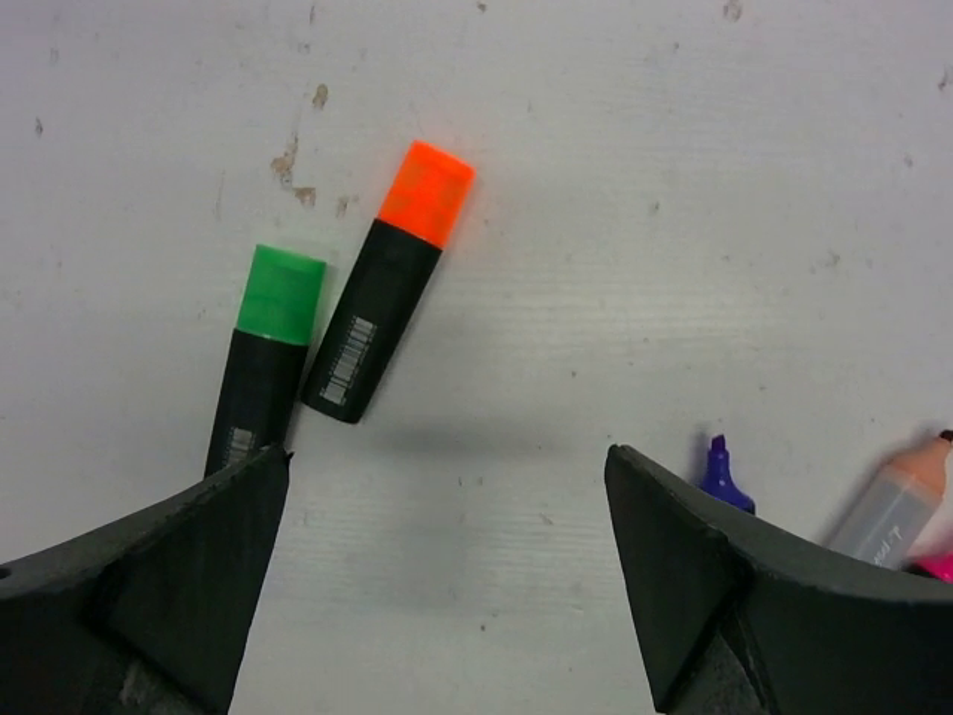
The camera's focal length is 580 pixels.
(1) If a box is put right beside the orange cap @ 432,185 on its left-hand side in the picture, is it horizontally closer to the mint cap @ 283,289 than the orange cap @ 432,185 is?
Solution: yes
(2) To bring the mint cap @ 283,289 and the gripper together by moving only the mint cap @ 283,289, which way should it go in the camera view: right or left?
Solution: right
